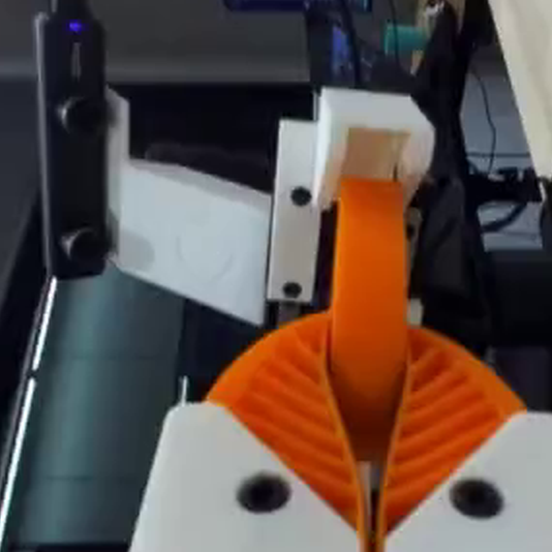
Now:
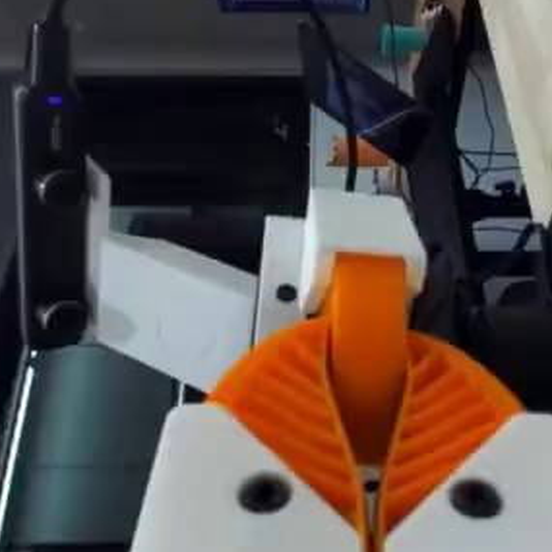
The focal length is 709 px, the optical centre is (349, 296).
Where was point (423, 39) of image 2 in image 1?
[425, 37]
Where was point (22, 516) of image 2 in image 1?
[24, 518]
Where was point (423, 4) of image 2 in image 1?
[425, 3]
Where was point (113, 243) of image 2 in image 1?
[132, 166]
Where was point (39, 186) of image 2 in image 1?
[61, 112]
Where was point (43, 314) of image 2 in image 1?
[67, 242]
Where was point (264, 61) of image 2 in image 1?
[267, 67]
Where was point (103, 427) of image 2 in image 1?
[106, 430]
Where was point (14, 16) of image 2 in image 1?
[20, 23]
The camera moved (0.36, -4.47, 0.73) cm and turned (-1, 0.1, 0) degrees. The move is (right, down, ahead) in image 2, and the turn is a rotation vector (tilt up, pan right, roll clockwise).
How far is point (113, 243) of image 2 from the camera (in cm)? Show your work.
In image 1: (132, 166)
Lens distortion: small
Corrected for the turn = (132, 166) rotated by (1, -0.1, 0) degrees = (130, 153)
Parallax in y = 153 - 243 = -90 px
Pixels from centre = 153 - 296 = -143 px
Depth = (focal length · move down - pixels from centre · move ahead) / parallax = (709 · (-4.47) - (-143) · 0.73) / (-90) = (-3169.23 - (-104.39)) / (-90) = -3064.84 / (-90) = 34.1 cm
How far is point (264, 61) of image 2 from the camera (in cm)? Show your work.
In image 1: (267, 67)
Lens distortion: small
Corrected for the turn = (267, 67) rotated by (1, -0.1, 0) degrees = (265, 53)
Parallax in y = 53 - 61 = -8 px, too small to triangulate
Depth ≈ 428.6 cm
